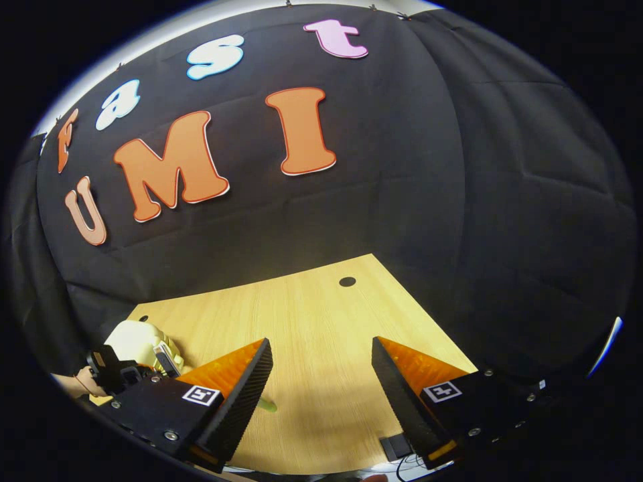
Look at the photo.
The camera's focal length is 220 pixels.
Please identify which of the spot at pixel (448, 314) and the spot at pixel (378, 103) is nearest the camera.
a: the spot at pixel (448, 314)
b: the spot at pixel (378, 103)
b
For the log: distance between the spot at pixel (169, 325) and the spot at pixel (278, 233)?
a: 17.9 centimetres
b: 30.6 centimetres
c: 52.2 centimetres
c
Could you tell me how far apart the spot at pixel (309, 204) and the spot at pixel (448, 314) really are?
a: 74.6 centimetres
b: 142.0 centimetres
a
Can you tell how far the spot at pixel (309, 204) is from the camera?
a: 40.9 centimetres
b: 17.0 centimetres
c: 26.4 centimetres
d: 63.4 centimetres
d
